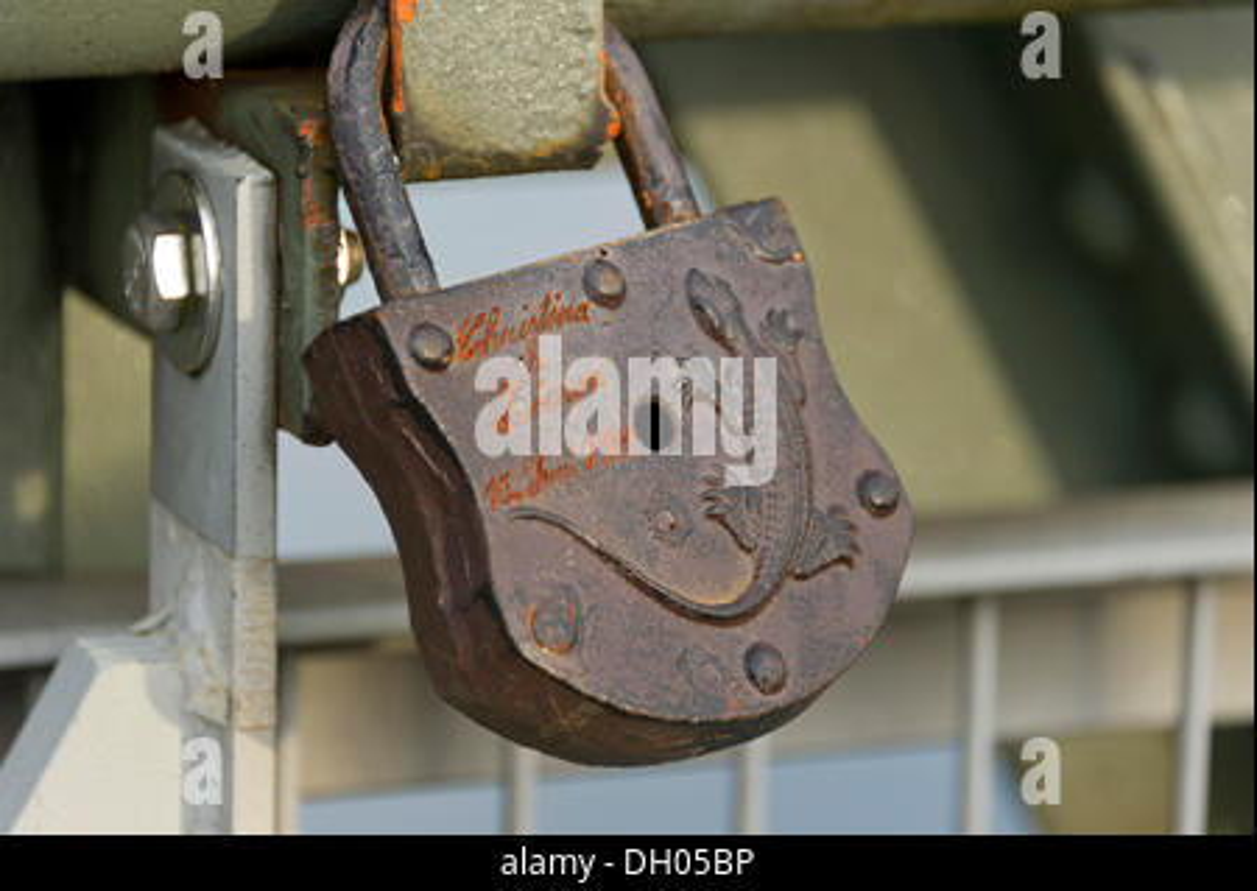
From the metal post located at (222, 487) to the screw located at (160, 272) it is 4 cm.
